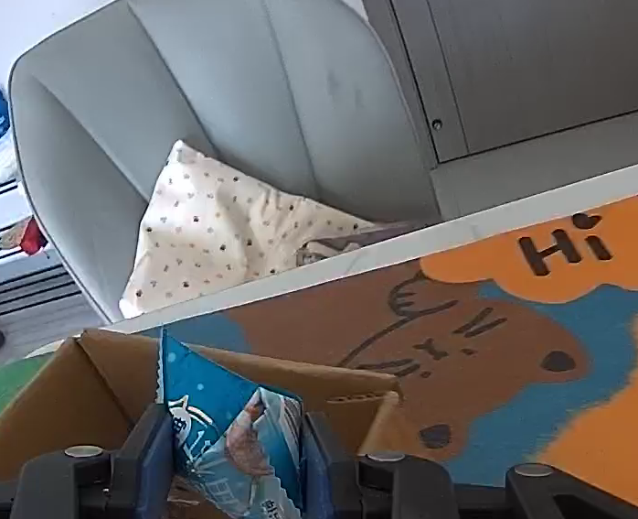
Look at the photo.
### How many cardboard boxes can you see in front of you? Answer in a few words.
One box

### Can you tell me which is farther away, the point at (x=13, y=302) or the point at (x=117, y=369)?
The point at (x=13, y=302)

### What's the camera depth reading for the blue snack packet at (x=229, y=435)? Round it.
Approximately 0.12 meters

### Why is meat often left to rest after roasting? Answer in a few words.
To keep it juicy

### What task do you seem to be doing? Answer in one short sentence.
I seem to be moving a blue packet into or out of a cardboard box.

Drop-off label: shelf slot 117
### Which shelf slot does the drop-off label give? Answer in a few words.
Slot 117

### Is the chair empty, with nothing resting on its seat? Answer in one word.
No

